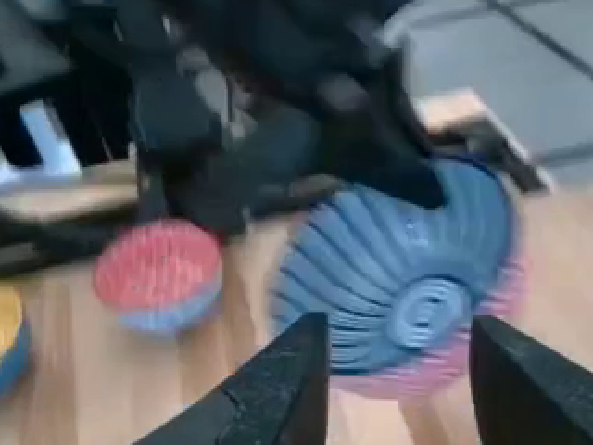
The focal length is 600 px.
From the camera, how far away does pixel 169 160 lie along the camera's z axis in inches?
26.09

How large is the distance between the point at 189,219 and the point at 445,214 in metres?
0.44

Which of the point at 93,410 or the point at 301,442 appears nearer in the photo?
the point at 301,442

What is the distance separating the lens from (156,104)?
60.9 cm

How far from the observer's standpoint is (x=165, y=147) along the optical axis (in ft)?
2.10

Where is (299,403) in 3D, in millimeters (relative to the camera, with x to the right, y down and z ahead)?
(0, 22, 73)

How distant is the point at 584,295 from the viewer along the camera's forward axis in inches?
14.72

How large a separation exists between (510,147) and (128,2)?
461 mm

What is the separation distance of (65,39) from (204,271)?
0.62 metres

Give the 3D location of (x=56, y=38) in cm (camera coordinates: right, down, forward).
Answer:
(-38.9, -30.1, 101.9)

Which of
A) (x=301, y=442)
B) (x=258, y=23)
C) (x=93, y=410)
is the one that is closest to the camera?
(x=301, y=442)

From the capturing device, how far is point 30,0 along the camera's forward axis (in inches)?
39.98

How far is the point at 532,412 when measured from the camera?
7.4 cm

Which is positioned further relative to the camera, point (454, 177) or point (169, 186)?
point (169, 186)

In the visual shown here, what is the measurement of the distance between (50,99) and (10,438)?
2.061 feet

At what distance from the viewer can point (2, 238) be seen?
0.71 m

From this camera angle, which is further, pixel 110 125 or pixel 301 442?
pixel 110 125

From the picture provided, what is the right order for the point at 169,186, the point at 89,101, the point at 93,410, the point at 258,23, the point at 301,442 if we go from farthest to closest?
the point at 89,101
the point at 169,186
the point at 93,410
the point at 258,23
the point at 301,442

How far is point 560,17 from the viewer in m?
3.06

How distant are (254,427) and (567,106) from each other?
267.8 cm

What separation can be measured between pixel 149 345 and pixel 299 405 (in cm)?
54.6

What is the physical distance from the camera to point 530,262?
403mm

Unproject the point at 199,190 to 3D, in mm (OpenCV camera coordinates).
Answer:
(-107, -36, 685)
